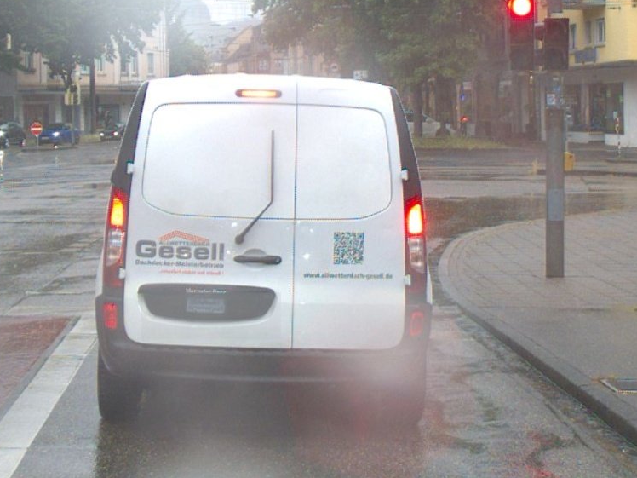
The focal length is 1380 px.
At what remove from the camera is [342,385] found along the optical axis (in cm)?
695

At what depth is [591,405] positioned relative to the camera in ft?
26.2

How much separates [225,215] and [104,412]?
1.09 metres

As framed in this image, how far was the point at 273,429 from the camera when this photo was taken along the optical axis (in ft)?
22.6

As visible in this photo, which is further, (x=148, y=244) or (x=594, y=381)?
(x=594, y=381)

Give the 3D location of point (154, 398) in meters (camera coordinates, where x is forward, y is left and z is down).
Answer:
(6.80, 0.81, 0.74)

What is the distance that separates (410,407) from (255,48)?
6.09ft

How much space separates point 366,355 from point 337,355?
0.47 ft

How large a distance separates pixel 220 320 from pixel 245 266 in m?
0.28

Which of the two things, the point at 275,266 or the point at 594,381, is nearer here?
the point at 275,266

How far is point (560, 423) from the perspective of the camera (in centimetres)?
692

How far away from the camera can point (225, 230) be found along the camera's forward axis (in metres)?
6.86

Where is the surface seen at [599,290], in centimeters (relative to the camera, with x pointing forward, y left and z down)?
(1368, -276, 47)

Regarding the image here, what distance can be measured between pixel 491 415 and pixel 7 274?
2.46 m

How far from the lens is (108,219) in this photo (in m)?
6.84

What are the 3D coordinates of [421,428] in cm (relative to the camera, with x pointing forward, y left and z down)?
(688, -50, 88)

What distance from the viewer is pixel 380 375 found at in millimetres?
6813

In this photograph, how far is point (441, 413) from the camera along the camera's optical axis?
22.5ft

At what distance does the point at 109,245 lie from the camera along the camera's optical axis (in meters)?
6.80

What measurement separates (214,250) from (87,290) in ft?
2.16

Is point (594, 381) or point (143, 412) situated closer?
point (143, 412)
